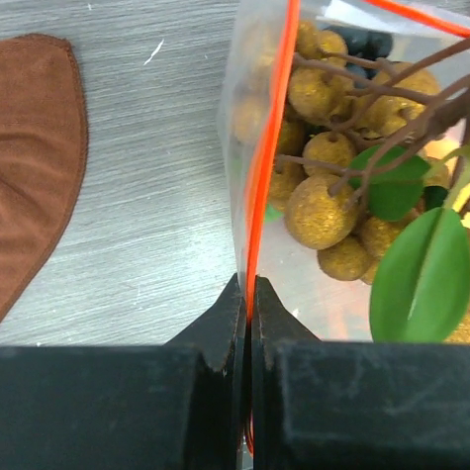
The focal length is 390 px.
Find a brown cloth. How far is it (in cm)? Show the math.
Position in the image: (12, 137)
Opposite edges: (12, 39), (12, 305)
Size in the image = 305 - 39 = 266 px
Real size: about 21.0 cm
Depth = focal length * real size / size in the image = 390 * 21.0 / 266 = 30.8 cm
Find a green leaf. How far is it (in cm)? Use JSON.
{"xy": [423, 280], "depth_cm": 13.8}
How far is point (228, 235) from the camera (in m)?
0.360
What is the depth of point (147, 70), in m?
0.316
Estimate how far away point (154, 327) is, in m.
0.361
